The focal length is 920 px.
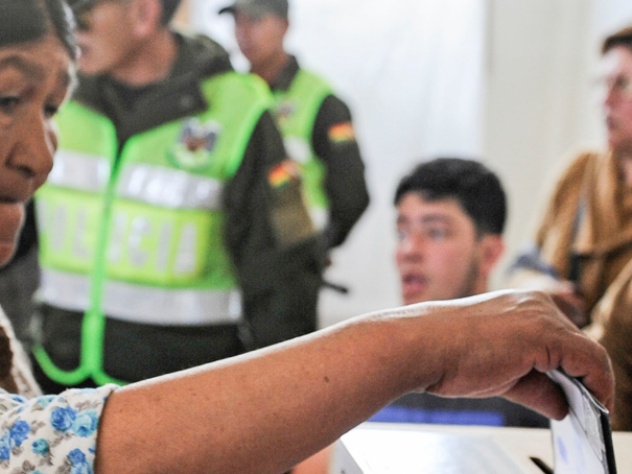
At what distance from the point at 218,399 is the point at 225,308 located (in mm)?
1356

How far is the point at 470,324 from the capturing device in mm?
711

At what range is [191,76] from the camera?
2013 millimetres

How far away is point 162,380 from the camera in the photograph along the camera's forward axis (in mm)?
640

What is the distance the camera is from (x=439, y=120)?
4.10 m

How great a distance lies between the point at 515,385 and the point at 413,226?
4.54 ft

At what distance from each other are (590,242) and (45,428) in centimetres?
190

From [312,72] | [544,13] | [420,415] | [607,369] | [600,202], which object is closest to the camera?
[607,369]

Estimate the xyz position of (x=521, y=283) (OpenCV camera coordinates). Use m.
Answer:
(0.46, 0.10, 2.06)

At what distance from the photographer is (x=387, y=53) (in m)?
3.97

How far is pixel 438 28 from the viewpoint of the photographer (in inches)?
158

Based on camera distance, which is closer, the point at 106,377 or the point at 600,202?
the point at 106,377

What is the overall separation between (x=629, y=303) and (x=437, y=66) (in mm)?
2775

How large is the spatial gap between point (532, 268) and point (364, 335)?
164cm

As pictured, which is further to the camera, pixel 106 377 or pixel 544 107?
pixel 544 107

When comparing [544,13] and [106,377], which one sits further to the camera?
[544,13]

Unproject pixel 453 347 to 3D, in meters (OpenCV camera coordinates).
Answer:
(0.10, 0.08, 0.70)

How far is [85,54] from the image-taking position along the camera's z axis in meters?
1.97

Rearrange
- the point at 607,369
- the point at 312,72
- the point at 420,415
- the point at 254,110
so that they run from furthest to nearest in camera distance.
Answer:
the point at 312,72 → the point at 254,110 → the point at 420,415 → the point at 607,369

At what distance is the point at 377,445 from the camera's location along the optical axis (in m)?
0.87

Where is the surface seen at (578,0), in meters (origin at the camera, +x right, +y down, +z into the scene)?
(1.22, -1.10, 4.36)

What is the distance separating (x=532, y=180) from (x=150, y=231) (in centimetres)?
296

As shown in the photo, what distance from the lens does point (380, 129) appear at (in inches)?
158
